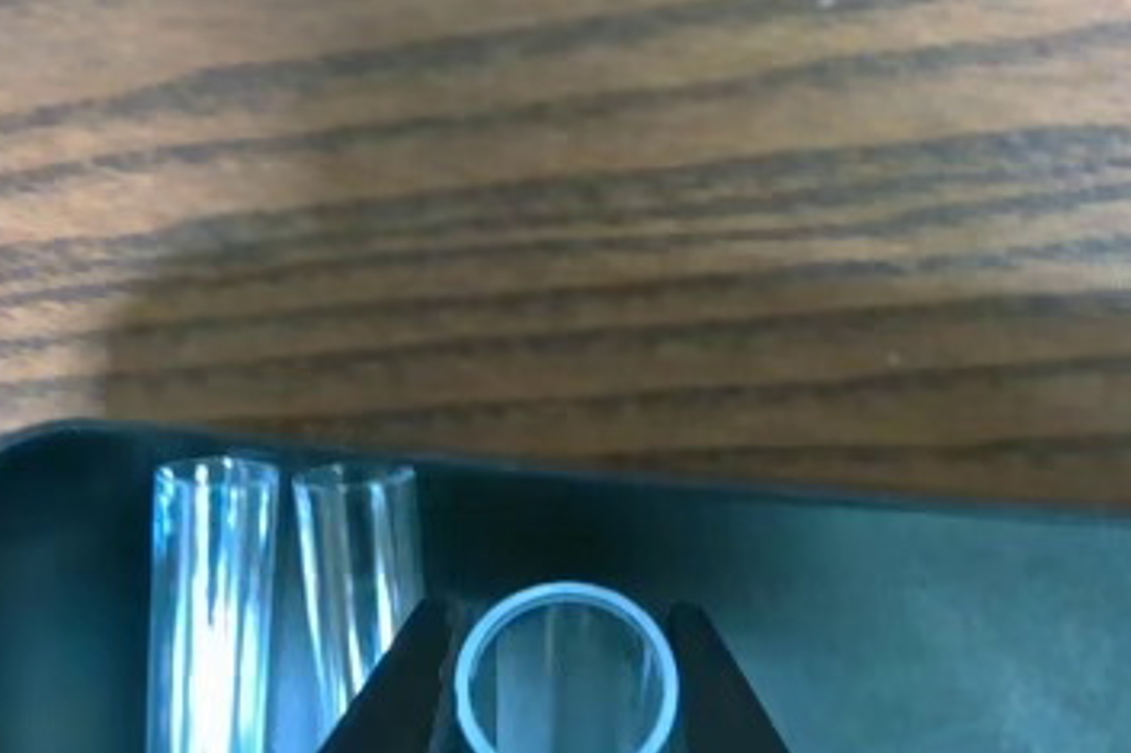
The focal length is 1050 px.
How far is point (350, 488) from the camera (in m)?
0.142
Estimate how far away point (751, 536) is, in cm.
14.5
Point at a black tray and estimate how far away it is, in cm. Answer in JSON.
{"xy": [1049, 680], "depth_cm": 14.3}
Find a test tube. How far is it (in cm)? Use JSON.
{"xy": [216, 491], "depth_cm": 14.0}
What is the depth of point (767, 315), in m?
0.145
